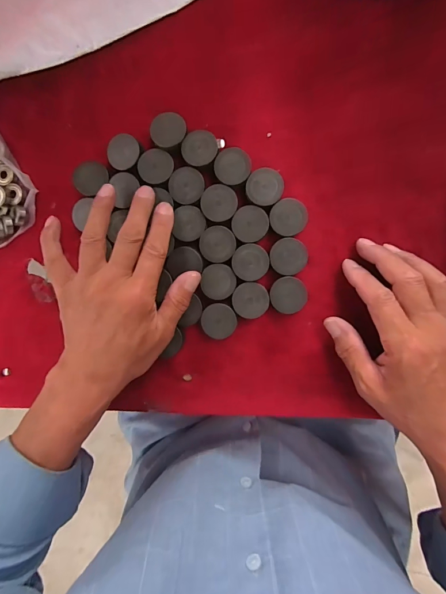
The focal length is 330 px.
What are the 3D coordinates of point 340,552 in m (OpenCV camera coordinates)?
(0.088, 0.191, 0.257)

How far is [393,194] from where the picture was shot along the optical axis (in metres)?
0.283

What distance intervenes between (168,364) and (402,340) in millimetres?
200

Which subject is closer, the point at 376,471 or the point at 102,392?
the point at 102,392

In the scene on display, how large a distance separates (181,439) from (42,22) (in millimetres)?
472

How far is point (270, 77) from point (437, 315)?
0.799ft

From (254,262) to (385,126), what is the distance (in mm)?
163

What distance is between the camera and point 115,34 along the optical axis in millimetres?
292

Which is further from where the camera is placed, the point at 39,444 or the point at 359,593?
the point at 39,444

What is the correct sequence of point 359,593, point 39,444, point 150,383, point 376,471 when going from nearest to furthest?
point 359,593 → point 39,444 → point 150,383 → point 376,471

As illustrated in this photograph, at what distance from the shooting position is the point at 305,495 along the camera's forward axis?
311 mm

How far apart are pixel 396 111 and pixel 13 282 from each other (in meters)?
0.404

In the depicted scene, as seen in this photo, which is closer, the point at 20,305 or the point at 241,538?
the point at 241,538

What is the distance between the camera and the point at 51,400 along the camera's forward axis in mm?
268

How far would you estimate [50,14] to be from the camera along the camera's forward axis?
29.0cm

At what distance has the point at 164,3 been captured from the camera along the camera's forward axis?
28.8cm

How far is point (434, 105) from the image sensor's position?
10.81 inches

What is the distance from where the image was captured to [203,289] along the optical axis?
0.296 meters

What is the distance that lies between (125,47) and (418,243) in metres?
0.321

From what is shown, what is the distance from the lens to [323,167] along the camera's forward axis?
0.946ft

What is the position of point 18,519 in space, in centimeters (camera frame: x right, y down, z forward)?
(-15.8, 17.1, 25.9)

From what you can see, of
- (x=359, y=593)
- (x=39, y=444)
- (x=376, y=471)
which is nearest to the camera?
(x=359, y=593)

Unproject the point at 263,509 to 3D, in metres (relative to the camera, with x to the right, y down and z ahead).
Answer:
(0.035, 0.184, 0.295)
